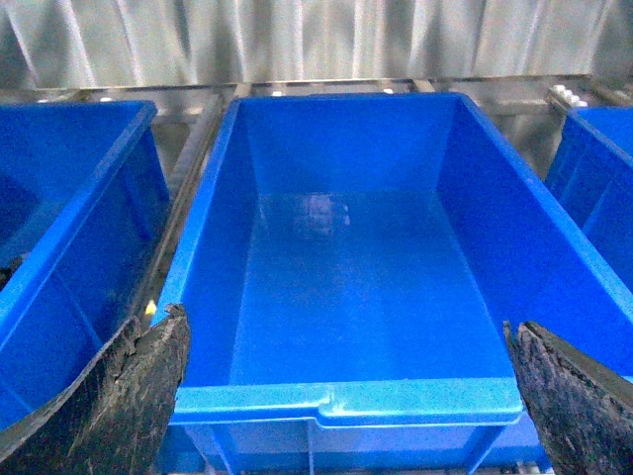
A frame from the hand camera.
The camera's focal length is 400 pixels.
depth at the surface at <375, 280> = 55 cm.
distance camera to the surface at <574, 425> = 8 cm.
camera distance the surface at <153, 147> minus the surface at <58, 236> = 25 cm.
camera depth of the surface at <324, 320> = 50 cm.
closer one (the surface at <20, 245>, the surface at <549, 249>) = The surface at <549, 249>.
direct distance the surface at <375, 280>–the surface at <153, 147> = 39 cm.
